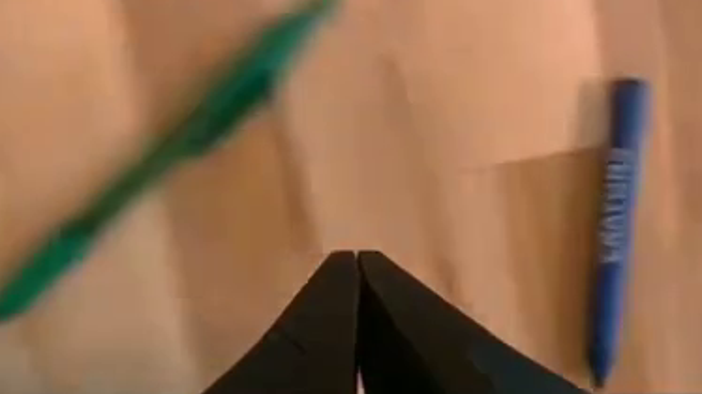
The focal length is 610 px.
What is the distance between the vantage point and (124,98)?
0.558 ft

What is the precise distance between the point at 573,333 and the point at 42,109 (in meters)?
0.165

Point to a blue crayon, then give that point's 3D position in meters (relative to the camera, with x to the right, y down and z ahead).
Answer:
[614,224], at (0.071, 0.007, 0.172)

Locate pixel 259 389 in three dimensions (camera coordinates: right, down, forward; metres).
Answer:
(-0.009, 0.019, 0.060)

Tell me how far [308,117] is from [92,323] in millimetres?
90

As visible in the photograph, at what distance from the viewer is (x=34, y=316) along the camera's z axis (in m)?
0.178

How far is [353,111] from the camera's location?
6.69 inches

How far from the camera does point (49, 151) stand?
0.172 metres

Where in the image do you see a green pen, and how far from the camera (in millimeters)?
[162,156], 171 millimeters

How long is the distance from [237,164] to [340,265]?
83mm

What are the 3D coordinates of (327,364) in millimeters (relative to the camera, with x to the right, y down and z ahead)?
(-3, 18, 66)

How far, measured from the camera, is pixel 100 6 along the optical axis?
0.547ft

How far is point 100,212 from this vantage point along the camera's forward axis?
0.173 m

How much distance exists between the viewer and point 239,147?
17.1cm

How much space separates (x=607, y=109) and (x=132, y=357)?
15.3 cm

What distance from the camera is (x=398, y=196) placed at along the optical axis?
0.567 ft
